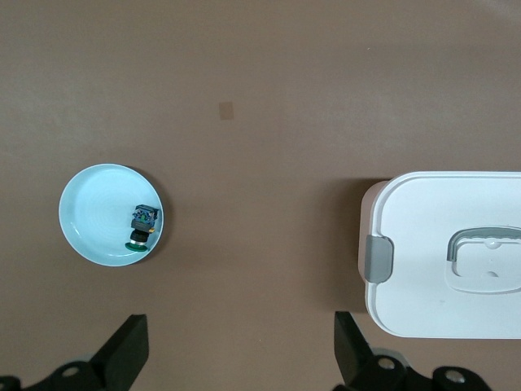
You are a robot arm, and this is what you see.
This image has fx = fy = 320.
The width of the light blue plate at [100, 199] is 18.3 centimeters.
